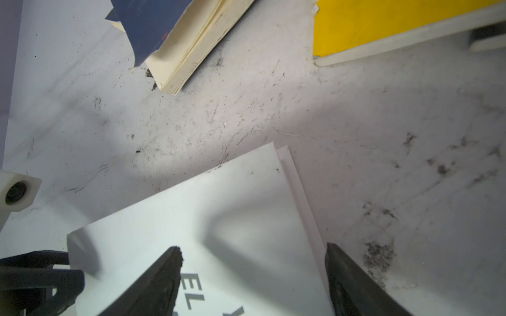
(1) Someone faces the lens and wants the yellow book at column 361, row 29. Starting from the white book at column 230, row 215, which way should they reach, their left or right?
(A) left
(B) right
Solution: A
(2) If a tape measure were stretched from the white book at column 230, row 215 to the yellow book at column 361, row 29, which way would it unroll in the image, left or right?
(A) left
(B) right
Solution: B
(3) If a horizontal line swept down the image from its top edge, which would it touch first, the yellow book at column 361, row 29 or the white book at column 230, row 215?
(A) the yellow book
(B) the white book
Solution: A
